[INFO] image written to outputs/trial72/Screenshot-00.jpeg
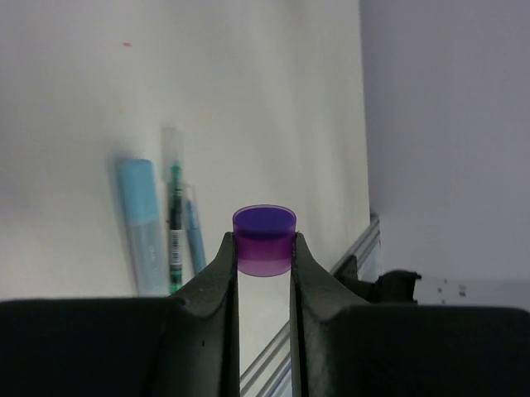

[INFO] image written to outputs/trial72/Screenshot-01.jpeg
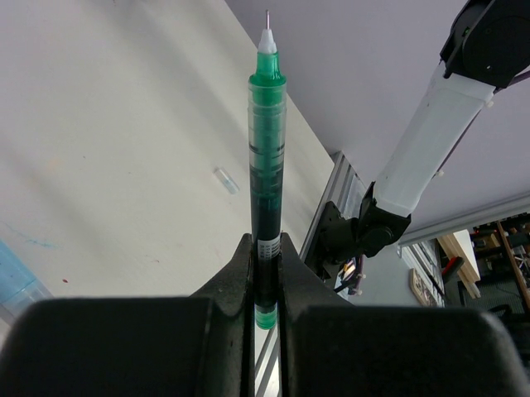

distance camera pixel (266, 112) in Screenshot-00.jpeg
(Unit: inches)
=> 15.4 inches
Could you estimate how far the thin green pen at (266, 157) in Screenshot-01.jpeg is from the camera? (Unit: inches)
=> 3.5 inches
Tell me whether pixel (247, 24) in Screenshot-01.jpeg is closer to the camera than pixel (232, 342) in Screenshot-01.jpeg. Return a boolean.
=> false
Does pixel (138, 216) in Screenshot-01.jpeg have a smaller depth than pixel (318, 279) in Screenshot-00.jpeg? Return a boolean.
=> false
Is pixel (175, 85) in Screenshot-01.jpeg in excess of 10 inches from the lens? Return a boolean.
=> true
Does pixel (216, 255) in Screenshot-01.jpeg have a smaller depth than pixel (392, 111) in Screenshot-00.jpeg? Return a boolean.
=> true
